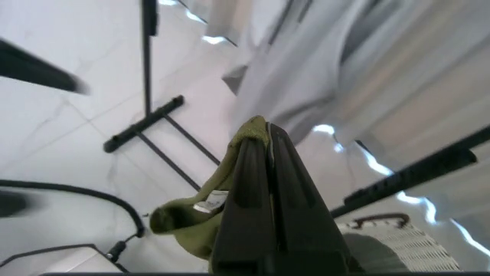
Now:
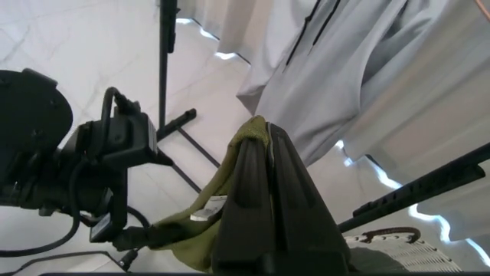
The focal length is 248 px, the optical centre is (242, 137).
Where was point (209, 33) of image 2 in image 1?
[196, 16]
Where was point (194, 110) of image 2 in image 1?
[181, 97]
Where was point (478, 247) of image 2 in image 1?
[461, 227]
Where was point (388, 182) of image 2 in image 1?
[378, 168]
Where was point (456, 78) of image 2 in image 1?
[447, 62]
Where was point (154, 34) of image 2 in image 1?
[137, 16]
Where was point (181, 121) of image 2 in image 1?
[168, 108]
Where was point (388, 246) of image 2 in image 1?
[378, 231]
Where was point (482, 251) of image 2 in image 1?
[465, 230]
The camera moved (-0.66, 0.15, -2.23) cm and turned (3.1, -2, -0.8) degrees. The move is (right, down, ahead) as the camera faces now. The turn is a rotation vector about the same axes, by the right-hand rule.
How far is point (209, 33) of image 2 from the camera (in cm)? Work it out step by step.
Match in image 1: (196, 16)
Lens distortion: small
Without the rotation = (196, 16) rotated by (-3.1, 2, 0.8) degrees = (207, 32)
Disparity in x = 207 - 209 = -2 px, too small to triangulate
Depth ~ 155.7 cm
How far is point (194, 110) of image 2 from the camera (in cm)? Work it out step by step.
Match in image 1: (181, 97)
Lens distortion: small
Without the rotation = (181, 97) rotated by (-3.1, 2, 0.8) degrees = (191, 110)
Disparity in x = 191 - 194 = -3 px, too small to triangulate
Depth ~ 117.2 cm
